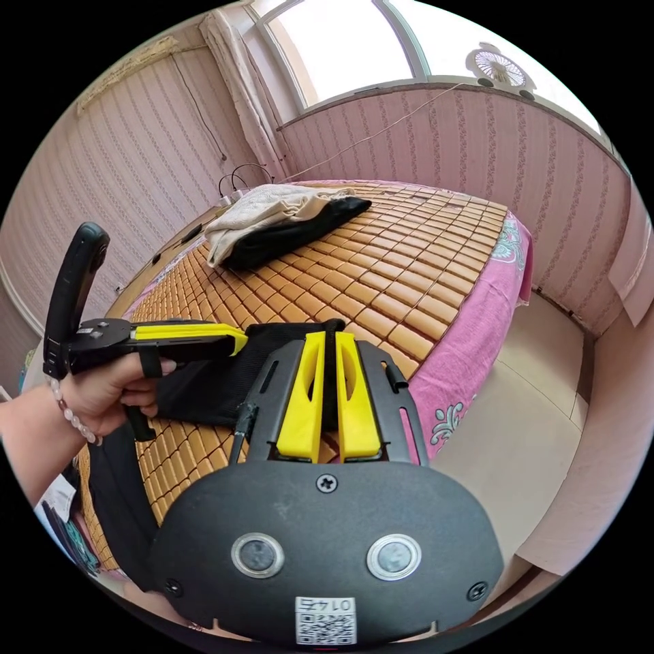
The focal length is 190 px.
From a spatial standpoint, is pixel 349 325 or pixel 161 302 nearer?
pixel 349 325

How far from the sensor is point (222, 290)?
12.24 inches

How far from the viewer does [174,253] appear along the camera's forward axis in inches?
27.37

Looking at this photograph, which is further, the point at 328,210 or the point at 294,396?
the point at 328,210

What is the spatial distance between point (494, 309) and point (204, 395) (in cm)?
34.1

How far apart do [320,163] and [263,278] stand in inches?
52.80

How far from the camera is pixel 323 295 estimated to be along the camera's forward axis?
0.23 m

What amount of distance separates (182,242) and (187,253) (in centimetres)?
28.9

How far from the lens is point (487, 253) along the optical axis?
188mm

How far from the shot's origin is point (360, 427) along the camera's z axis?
65mm

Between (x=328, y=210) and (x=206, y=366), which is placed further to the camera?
(x=328, y=210)

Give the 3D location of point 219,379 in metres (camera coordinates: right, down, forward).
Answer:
(-0.125, 0.052, 0.195)

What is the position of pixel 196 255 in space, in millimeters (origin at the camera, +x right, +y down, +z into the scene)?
(-431, -253, 507)

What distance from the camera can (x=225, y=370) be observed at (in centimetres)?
19.9

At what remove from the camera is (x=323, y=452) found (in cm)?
13.2

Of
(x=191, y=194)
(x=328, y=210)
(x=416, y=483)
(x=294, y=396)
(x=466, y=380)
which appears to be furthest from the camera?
(x=191, y=194)

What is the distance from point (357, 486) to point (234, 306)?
11.22 inches

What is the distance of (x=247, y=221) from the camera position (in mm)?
294

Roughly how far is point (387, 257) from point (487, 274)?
0.13 metres

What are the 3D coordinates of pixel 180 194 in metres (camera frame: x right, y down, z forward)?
(-1.135, -1.067, 0.963)

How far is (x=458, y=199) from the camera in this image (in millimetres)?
277

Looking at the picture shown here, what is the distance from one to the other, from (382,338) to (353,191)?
0.34 m

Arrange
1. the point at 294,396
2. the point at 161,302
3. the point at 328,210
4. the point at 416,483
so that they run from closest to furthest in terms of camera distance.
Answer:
the point at 416,483 → the point at 294,396 → the point at 328,210 → the point at 161,302
